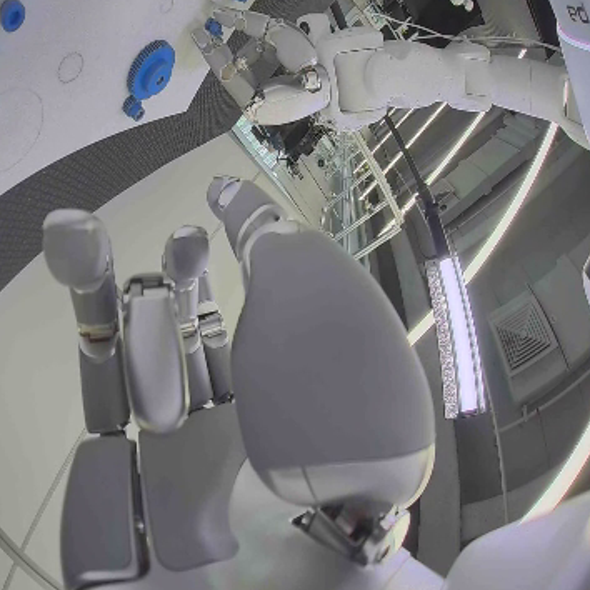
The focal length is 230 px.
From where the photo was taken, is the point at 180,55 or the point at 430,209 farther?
the point at 430,209

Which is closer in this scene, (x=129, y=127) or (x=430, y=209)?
(x=129, y=127)

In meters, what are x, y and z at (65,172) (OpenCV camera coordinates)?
(-0.250, -0.106, 0.146)

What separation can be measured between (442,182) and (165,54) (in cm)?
389.0

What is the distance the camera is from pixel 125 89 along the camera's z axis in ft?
0.498

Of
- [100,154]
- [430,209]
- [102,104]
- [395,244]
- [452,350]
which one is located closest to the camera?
[102,104]

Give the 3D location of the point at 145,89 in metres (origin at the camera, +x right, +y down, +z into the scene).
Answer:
(-0.155, -0.178, 0.163)

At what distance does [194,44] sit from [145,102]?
9.0 cm

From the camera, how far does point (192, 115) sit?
0.358 m

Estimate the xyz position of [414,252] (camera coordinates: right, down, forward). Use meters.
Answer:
(1.455, -0.378, 2.540)

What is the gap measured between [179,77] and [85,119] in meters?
0.149

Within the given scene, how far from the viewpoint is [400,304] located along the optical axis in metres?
2.368

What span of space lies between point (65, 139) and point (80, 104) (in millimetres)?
35

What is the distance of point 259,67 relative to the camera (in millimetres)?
438

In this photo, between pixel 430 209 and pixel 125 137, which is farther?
pixel 430 209

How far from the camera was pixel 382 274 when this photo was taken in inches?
106.61

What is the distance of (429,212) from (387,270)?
2.134 metres

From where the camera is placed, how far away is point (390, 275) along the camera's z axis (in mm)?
2619

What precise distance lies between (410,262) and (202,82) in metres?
2.702

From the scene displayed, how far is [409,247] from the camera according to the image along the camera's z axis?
2618 millimetres

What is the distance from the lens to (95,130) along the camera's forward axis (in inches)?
6.00

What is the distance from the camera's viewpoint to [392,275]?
2.598 metres

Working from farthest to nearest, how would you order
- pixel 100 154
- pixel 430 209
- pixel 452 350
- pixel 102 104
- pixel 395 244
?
pixel 395 244
pixel 430 209
pixel 452 350
pixel 100 154
pixel 102 104
